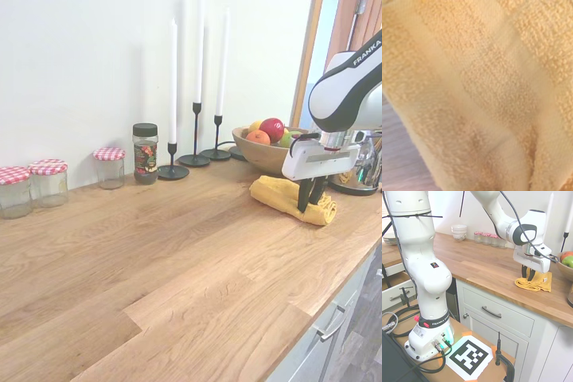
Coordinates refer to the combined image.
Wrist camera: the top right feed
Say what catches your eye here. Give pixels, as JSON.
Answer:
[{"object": "yellow terry cloth", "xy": [493, 95]}]

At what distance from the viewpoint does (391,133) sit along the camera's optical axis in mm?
159

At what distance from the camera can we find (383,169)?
0.516 ft

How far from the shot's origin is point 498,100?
15.3cm

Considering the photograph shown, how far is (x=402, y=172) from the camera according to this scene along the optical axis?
0.16 meters

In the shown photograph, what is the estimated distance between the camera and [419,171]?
157 mm

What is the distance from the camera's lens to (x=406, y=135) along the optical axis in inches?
6.25

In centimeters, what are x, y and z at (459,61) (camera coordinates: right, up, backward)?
(-1.2, 2.2, -15.5)

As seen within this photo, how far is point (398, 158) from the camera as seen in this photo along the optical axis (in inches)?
6.22

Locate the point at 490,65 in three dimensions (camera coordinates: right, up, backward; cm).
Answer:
(0.8, 1.9, -15.4)

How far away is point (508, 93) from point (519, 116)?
0.02m

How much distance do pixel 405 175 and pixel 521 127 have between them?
8.2 centimetres

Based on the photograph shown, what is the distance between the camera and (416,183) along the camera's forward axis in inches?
6.17

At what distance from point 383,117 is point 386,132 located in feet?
0.03
